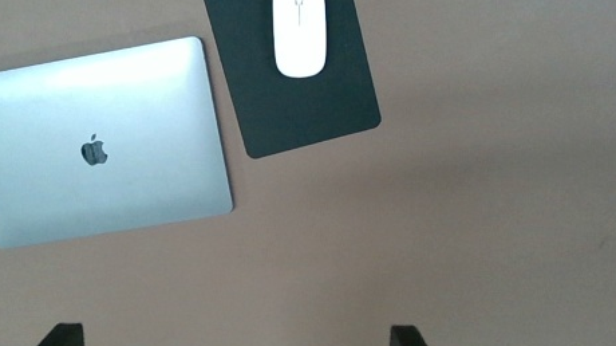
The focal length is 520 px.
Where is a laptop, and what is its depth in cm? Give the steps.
Location: (94, 144)
Edges: (74, 57), (106, 232)
Size in pixels = sqrt((106 - 74)^2 + (232 - 57)^2) = 178 px
Actual size: about 21.3 cm
Depth = focal length * actual size / size in pixels = 520 * 21.3 / 178 = 62.2 cm
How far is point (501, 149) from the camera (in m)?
0.625
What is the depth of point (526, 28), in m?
0.597
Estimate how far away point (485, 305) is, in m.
0.665
